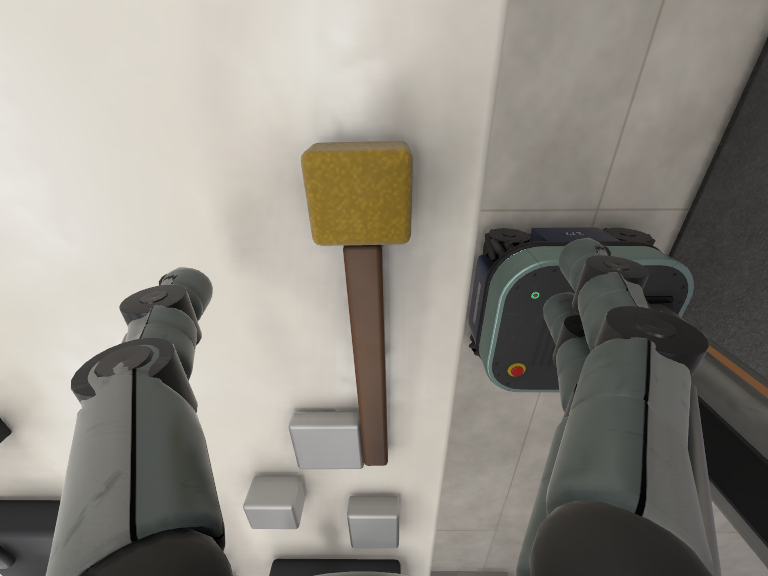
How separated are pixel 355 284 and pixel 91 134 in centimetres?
13.6

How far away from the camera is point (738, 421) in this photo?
515 millimetres

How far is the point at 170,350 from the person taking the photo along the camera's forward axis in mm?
79

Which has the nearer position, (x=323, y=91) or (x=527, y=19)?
(x=323, y=91)

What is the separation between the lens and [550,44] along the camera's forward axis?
2.425 feet

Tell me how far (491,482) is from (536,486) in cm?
22.7

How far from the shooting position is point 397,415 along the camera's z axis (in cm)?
23.4

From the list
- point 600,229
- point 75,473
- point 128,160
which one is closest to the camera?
point 75,473

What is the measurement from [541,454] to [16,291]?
1749 millimetres

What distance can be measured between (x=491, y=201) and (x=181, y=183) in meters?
0.879

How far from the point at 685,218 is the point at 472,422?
39.68 inches

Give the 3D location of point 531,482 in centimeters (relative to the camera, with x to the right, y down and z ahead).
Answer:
(71.5, 94.3, 157.4)

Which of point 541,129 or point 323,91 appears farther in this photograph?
point 541,129

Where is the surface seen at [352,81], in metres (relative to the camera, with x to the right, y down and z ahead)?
(-0.013, -0.086, 0.135)

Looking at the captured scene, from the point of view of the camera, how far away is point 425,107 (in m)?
0.139

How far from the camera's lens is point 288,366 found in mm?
212

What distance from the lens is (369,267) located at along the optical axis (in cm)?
15.0

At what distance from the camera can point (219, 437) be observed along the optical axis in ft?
0.812

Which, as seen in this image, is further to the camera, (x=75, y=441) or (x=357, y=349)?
(x=357, y=349)

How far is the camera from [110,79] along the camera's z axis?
13.5cm

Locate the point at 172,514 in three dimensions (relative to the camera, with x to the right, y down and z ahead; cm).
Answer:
(-3.1, 3.4, 4.8)

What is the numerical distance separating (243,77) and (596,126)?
963 millimetres

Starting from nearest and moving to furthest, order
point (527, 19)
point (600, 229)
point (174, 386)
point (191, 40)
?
point (174, 386) < point (191, 40) < point (527, 19) < point (600, 229)
